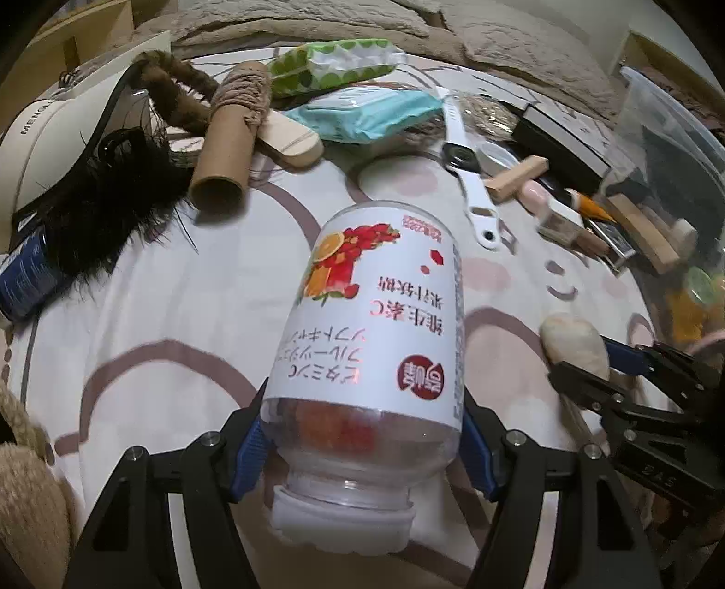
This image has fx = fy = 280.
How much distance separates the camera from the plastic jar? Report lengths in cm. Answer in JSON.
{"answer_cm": 8.0}
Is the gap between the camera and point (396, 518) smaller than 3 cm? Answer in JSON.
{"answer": false}
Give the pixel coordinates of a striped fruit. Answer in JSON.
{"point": null}
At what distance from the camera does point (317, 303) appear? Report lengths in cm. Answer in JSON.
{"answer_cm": 8.6}
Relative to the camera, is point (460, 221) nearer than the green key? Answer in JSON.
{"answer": null}
